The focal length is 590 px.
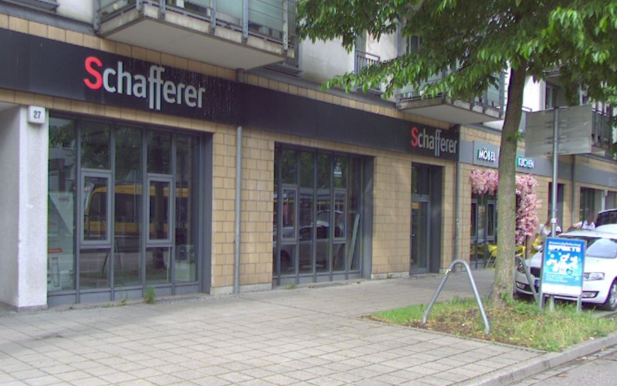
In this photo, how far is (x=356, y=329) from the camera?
811 cm

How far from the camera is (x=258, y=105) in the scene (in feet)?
38.3

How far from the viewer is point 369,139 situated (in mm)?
14548

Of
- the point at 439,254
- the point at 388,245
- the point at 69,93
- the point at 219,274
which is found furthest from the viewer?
the point at 439,254

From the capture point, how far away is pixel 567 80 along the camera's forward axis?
40.4ft

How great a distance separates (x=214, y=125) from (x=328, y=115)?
3242 mm

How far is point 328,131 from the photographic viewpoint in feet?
43.8

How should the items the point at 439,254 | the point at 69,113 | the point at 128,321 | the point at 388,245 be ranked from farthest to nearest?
the point at 439,254, the point at 388,245, the point at 69,113, the point at 128,321

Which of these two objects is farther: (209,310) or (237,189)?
(237,189)

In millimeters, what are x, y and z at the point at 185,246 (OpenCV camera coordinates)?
(-2903, 1220, 13757)

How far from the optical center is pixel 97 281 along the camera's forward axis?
1154 cm

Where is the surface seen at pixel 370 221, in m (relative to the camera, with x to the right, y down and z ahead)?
(1.50, 0.71, 15.21)

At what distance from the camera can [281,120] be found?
12151mm

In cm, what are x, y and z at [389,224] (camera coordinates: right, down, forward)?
(198, 77, 1541)

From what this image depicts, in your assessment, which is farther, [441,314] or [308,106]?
[308,106]

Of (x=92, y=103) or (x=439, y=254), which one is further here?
(x=439, y=254)

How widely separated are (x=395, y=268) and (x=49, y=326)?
400 inches

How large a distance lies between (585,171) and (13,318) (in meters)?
24.1

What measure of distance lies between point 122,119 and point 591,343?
756 cm

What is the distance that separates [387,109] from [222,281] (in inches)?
262

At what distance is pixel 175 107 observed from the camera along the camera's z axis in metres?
10.1

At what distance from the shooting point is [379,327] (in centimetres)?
837

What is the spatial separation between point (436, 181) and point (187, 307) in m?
10.5
